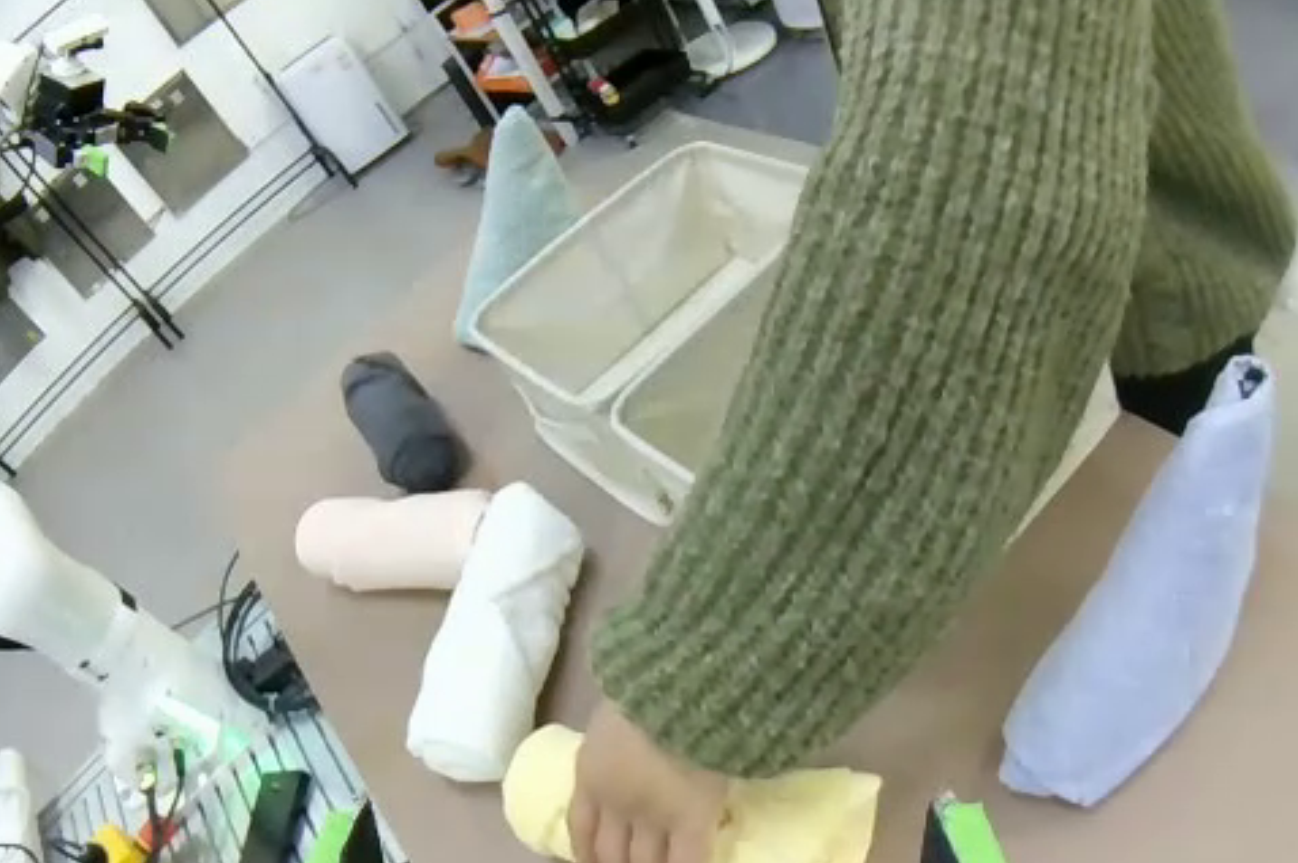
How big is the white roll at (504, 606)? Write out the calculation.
Physical size: about 22.0 cm
Opposite edges: (454, 776), (538, 495)
Size in the image = sqrt((538 - 454)^2 + (776 - 495)^2) = 293 px
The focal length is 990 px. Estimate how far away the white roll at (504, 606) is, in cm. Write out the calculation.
Depth = focal length * physical size / size in the image = 990 * 22.0 / 293 = 74.3 cm
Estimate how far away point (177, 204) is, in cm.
382.9
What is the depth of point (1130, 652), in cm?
46.6
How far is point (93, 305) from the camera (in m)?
3.83
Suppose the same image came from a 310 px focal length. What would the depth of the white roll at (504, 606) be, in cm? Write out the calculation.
Depth = focal length * physical size / size in the image = 310 * 22.0 / 293 = 23.3 cm
